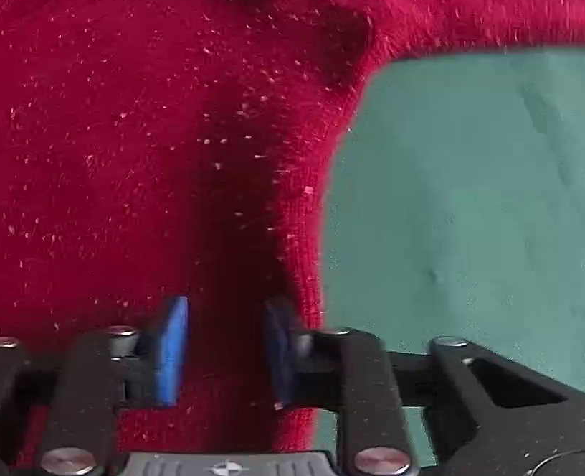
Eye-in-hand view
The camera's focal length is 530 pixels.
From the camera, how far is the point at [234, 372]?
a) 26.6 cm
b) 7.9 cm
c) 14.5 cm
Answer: c) 14.5 cm
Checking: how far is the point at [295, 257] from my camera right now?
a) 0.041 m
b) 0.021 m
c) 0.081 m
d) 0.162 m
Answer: d) 0.162 m
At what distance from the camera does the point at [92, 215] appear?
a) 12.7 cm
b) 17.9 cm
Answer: b) 17.9 cm
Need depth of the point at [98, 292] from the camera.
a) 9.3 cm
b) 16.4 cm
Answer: b) 16.4 cm
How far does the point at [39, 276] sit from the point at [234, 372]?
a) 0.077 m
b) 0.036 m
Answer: a) 0.077 m
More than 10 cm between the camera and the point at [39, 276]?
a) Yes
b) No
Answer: a) Yes
